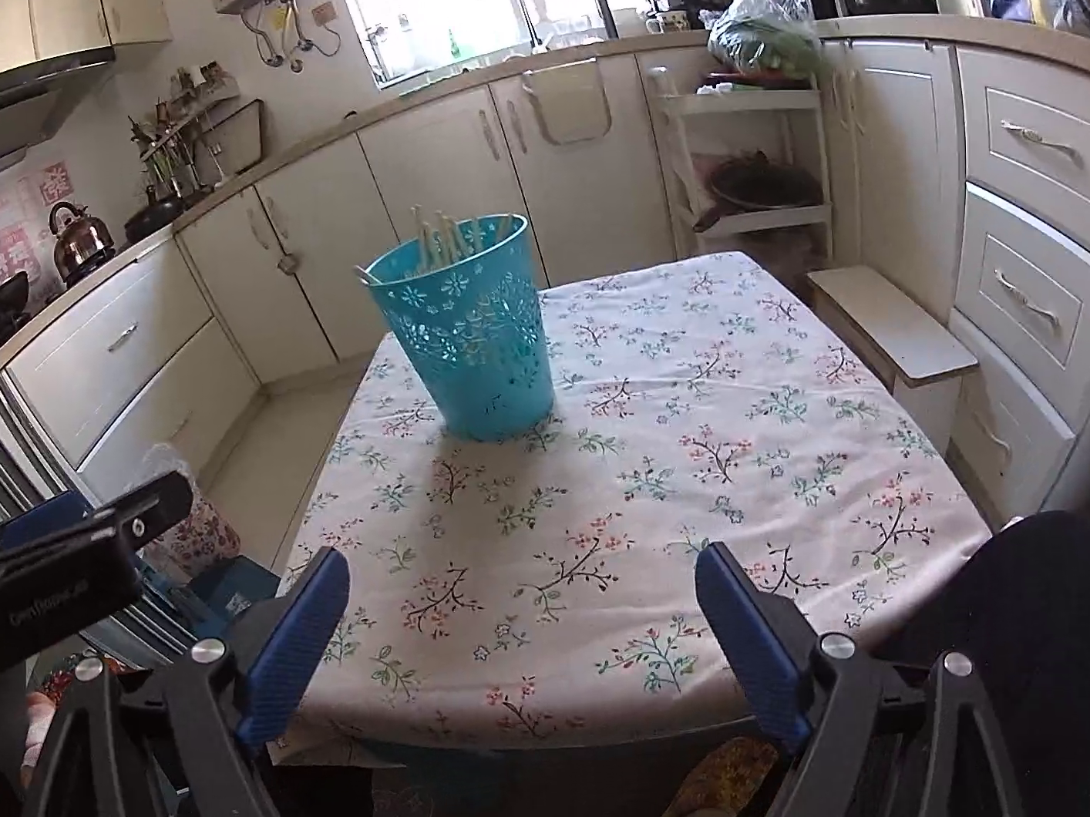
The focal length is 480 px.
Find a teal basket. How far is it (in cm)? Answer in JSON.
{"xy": [468, 341], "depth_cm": 33.2}
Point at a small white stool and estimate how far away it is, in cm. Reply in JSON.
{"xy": [893, 333], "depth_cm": 58.9}
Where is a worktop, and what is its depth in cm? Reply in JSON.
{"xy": [678, 449], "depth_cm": 33.2}
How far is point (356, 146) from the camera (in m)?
1.046
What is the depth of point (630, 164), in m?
1.052
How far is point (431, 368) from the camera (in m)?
0.356
